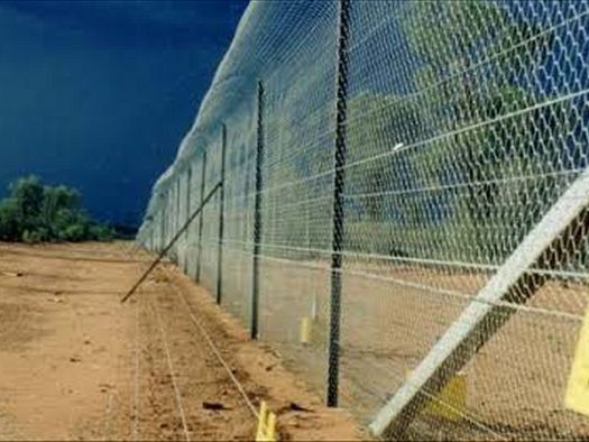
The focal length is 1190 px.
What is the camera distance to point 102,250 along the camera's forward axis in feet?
194

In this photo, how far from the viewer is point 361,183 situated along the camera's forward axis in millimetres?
6037

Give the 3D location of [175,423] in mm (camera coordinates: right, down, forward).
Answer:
(-600, 1022, 5984)

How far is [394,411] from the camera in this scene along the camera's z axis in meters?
4.91

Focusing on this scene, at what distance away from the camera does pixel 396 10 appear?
17.4ft

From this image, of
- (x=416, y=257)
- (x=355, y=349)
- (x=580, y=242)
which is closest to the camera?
(x=580, y=242)

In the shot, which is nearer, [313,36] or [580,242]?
[580,242]

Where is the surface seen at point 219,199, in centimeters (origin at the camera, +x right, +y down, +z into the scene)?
(-101, -29, 1596)

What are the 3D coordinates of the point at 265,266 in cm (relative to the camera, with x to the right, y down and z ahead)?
(-25, 39, 1029)

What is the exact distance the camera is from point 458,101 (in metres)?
4.55

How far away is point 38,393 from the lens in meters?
6.89

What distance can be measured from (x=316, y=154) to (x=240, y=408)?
5.71 ft

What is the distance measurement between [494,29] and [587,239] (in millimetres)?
1059

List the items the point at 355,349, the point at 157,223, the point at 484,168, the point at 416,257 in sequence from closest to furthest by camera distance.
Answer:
the point at 484,168 < the point at 416,257 < the point at 355,349 < the point at 157,223

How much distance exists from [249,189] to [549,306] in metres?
7.59

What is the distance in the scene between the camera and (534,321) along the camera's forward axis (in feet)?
15.8

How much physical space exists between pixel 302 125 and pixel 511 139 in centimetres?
419

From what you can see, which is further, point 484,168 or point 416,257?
point 416,257

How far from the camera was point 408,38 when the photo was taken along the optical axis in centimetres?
511

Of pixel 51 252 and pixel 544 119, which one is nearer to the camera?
pixel 544 119

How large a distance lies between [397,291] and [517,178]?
180 cm

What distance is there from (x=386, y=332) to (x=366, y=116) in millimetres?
1154

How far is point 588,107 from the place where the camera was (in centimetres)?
339
